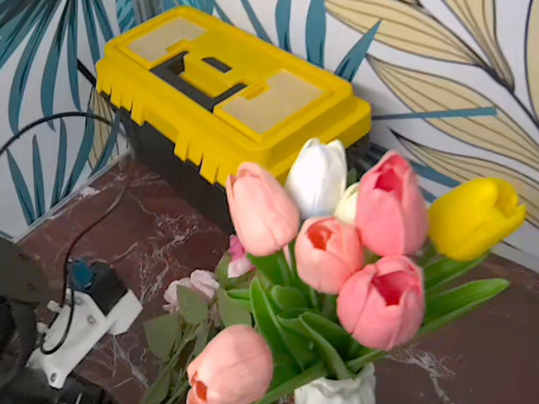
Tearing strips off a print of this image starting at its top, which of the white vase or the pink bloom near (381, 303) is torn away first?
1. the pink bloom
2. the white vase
1
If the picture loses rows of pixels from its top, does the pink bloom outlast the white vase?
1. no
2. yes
1
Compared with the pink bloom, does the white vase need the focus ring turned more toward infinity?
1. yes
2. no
1
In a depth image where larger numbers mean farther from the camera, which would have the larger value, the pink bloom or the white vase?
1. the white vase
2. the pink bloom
1
